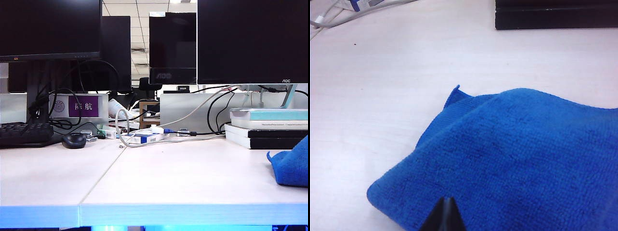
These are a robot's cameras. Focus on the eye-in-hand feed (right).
(1) Could you tell me how far to the left or right the rag at (517, 154) is from the fingers?
A. 3.8 cm left B. 3.8 cm right
Solution: B. 3.8 cm right
